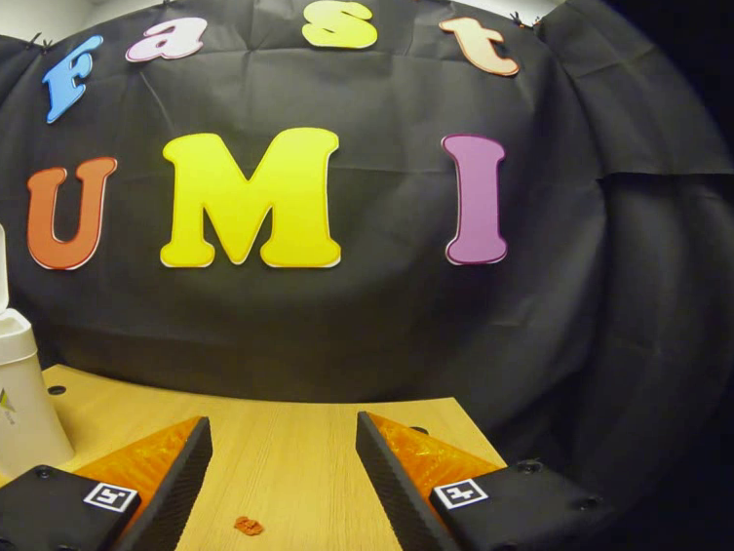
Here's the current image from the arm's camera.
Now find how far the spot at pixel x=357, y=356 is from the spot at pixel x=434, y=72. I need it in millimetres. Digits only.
790

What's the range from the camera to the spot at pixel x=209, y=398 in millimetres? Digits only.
600

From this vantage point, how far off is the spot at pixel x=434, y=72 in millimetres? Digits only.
617

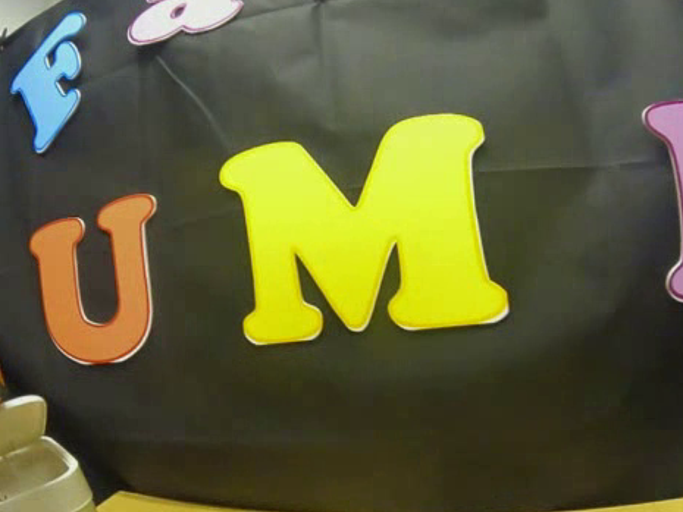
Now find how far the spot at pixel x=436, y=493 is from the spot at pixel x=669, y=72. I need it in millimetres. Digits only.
807

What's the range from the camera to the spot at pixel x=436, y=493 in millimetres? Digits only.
608

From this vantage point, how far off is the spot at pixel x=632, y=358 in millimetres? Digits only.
513

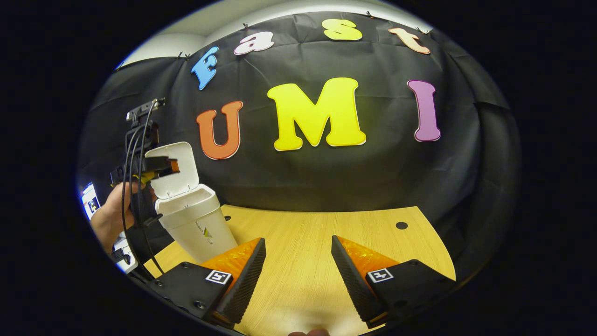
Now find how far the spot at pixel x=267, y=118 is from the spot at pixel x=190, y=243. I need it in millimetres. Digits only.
589

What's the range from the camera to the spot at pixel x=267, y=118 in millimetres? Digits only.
567

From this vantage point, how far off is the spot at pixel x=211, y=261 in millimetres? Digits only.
83

